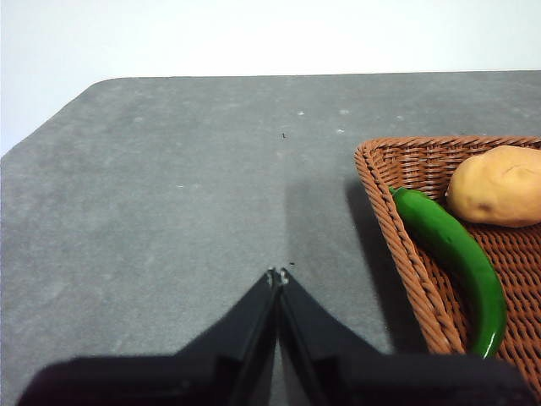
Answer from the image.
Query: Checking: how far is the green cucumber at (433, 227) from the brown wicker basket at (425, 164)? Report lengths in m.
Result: 0.094 m.
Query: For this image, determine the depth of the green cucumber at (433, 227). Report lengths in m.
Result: 0.279 m.
